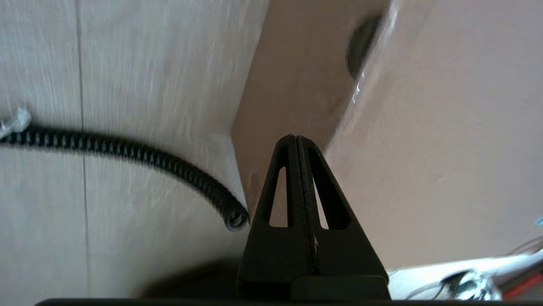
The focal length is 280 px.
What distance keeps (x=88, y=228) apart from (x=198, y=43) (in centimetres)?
29.4

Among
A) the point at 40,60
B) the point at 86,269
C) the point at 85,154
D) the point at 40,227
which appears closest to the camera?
the point at 40,60

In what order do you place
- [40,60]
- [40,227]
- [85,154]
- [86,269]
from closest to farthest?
[40,60]
[85,154]
[40,227]
[86,269]

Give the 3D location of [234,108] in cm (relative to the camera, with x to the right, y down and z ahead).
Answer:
(-4.0, -5.3, 31.2)

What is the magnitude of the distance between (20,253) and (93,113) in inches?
9.91

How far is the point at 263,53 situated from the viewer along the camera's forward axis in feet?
0.846

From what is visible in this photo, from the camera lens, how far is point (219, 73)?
10.98 inches

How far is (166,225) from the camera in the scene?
41.1 cm

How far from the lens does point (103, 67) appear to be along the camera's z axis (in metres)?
0.245

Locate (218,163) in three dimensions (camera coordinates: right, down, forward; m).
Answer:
(-0.066, 0.011, 0.358)

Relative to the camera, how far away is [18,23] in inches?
8.23

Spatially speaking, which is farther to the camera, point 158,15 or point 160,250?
point 160,250

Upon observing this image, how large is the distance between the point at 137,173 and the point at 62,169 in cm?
7.4

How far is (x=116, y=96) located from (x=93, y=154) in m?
0.079

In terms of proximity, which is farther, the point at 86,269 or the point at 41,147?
the point at 86,269

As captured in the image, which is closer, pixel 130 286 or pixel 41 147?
pixel 41 147

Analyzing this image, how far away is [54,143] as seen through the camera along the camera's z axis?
25.9 cm

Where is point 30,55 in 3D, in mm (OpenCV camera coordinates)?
(-194, -81, 224)

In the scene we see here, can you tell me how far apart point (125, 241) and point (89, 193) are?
11.2 cm

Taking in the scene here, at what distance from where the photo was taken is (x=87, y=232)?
374mm

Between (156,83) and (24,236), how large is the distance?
0.275m

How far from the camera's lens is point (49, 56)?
22.9 cm

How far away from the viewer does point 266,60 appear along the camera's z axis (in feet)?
0.825
